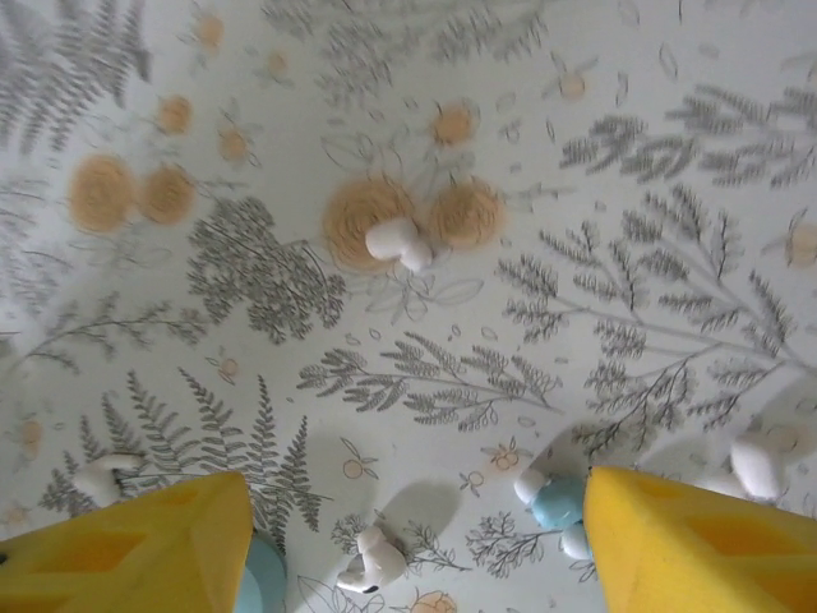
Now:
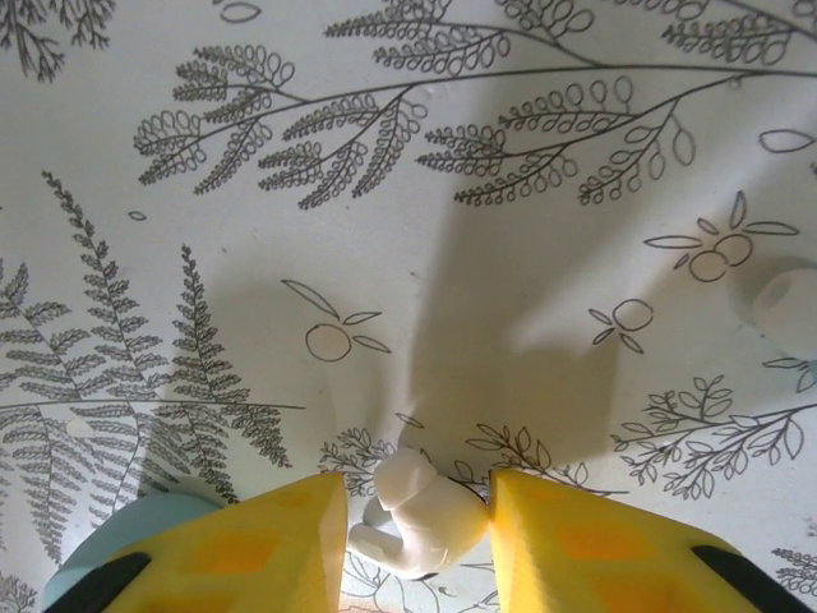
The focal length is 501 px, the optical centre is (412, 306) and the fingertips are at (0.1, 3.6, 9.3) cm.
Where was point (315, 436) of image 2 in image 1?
[334, 515]
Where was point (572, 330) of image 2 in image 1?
[452, 481]
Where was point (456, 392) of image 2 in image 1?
[402, 502]
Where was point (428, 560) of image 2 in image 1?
[375, 578]
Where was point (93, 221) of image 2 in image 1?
[271, 398]
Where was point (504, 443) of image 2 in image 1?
[419, 533]
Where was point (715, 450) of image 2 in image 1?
[508, 550]
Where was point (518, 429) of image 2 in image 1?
[426, 526]
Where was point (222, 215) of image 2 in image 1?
[324, 406]
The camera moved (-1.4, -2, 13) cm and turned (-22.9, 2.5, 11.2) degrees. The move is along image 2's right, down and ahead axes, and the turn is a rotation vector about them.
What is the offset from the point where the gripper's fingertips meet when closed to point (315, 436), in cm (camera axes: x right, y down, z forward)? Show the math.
Match in image 1: (334, 515)
Lens distortion: small
With the camera's turn undone = (334, 515) rotated by (22.9, -2.5, -11.2) degrees = (339, 318)
Shift in y = 318 - 436 = -118 px
Pixels from centre = 318 - 306 = 12 px
Depth = (focal length * move down - pixels from centre * move ahead) / shift = (501 * (-2) - 12 * 13) / (-118) = (-1002 - 156) / (-118) = -1158 / (-118) = 9.8 cm
Right of the camera = (x - centre x) * depth / focal length = (315 - 412) * 9.8 / 501 = -1.9 cm
Down from the camera = (y - centre y) * depth / focal length = (436 - 306) * 9.8 / 501 = 2.5 cm
From the fingertips = (right, down, depth) - fingertips = (-1.9, 2.5, 9.8) - (0.1, 3.6, 9.3) = (-2.0, -1.1, 0.5) cm
Is that point where the fingertips would close? maybe
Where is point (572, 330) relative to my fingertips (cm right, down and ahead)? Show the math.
Match in image 1: (452, 481)
Lens distortion: small
With the camera's turn undone = (452, 481) rotated by (22.9, -2.5, -11.2) degrees = (441, 267)
Shift in x = 441 - 572 = -131 px
Pixels from centre = 441 - 412 = 29 px
Depth = (focal length * move right - pixels from centre * move ahead) / shift = (501 * (-1.4) - 29 * 13) / (-131) = (-701.4 - 377) / (-131) = -1078.4 / (-131) = 8.2 cm
Right of the camera = (x - centre x) * depth / focal length = (572 - 412) * 8.2 / 501 = 2.6 cm
Down from the camera = (y - centre y) * depth / focal length = (330 - 306) * 8.2 / 501 = 0.4 cm
From the fingertips = (right, down, depth) - fingertips = (2.6, 0.4, 8.2) - (0.1, 3.6, 9.3) = (2.5, -3.2, -1.1) cm
Is that point where the fingertips would close? no
